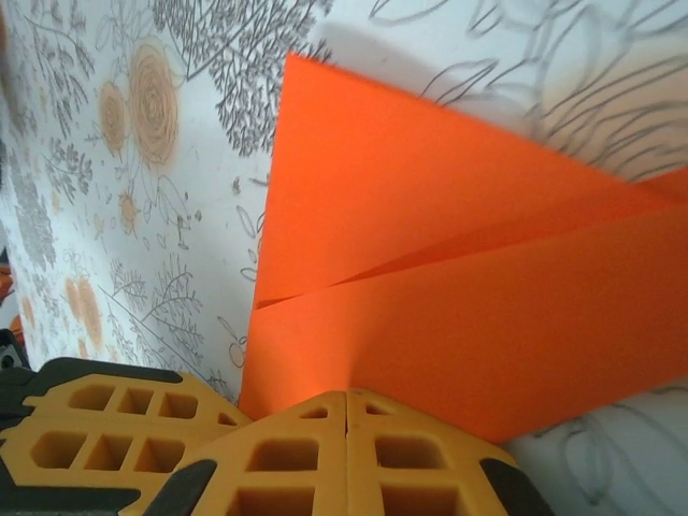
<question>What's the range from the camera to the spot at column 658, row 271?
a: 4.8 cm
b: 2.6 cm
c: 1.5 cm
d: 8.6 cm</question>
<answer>a</answer>
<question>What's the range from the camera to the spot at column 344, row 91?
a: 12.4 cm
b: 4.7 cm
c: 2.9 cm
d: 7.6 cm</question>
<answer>d</answer>
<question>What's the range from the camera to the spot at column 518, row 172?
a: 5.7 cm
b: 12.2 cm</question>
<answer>a</answer>
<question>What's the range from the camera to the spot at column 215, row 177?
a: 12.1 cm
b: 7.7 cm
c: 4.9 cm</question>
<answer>a</answer>
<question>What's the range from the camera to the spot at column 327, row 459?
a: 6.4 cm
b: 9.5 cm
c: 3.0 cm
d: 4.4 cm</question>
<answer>a</answer>
